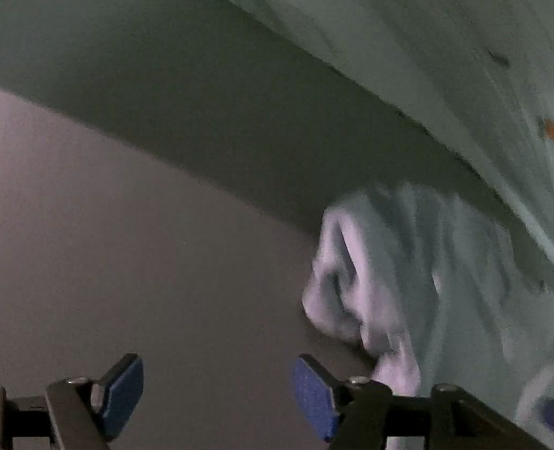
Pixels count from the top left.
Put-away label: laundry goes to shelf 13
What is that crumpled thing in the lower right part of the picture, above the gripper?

It is a piece of greyish, crumpled fabric.

Is distance camera to the surface at (167, 297) smaller than 500 millimetres?

yes

Looking at this photo, is the surface at (224, 233) or the surface at (138, 321) farther from where the picture was taken?

the surface at (224, 233)

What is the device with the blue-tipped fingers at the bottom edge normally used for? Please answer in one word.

Gripping

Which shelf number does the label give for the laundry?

The label says the laundry goes to shelf 13.

How much distance separates the camera from the grey-pink tabletop @ (5, 227)? Roughly is fine. Say it as you would aloud.

one hundred ninety-six millimetres

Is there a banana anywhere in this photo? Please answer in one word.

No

